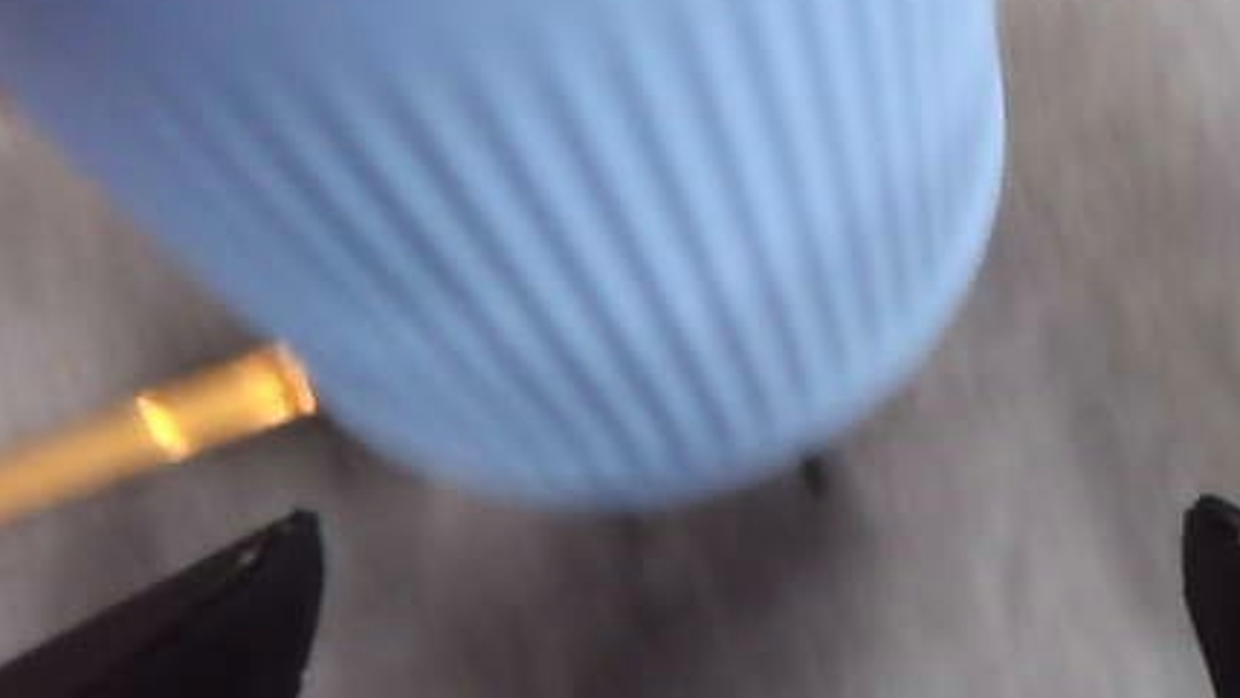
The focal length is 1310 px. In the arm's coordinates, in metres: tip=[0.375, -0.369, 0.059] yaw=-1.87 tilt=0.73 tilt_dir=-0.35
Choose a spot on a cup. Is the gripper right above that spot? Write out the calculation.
Cup: at (476, 21)
Where the gripper would land: (744, 597)
Offset right in the image: about -0.018 m
Offset up in the image: about 0.015 m
Image right, in the arm's axes = (cos(yaw), sin(yaw)) = (cos(-1.87), sin(-1.87)) = (-0.295, -0.956)
Image up, in the arm's axes = (-sin(yaw), cos(yaw)) = (0.956, -0.295)
Move = offset right * image right + offset up * image up = -0.018 * (-0.295, -0.956) + 0.015 * (0.956, -0.295) = (0.020, 0.013) m
Goal = tip + move = (0.375, -0.369) + (0.020, 0.013) = (0.395, -0.356) m
Length of the move = sqrt(0.020^2 + 0.013^2) = 0.024 m
Lined up (within 0.02 m)? 0.024 >= 0.02, so no
